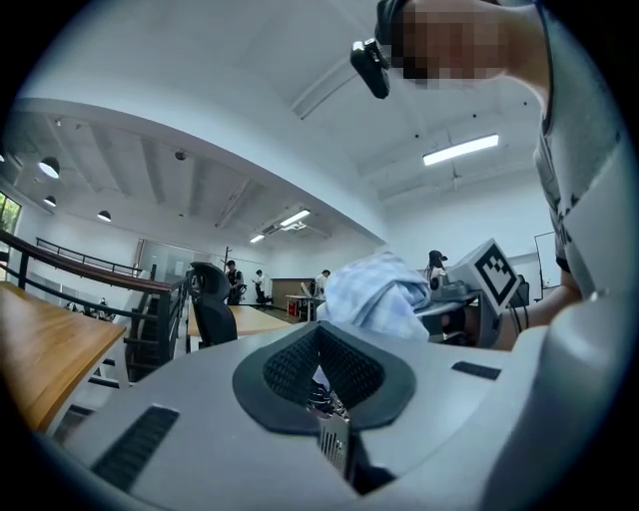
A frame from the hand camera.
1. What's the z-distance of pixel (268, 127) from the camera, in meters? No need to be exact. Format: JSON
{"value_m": 1.37}
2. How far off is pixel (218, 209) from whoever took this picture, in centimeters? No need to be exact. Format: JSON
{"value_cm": 453}
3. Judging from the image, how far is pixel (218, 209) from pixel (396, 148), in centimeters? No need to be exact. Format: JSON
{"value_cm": 539}
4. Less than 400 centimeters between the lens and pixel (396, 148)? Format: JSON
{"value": true}
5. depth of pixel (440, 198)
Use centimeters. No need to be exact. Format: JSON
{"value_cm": 266}
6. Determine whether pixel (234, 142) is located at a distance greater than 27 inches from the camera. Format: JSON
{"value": true}
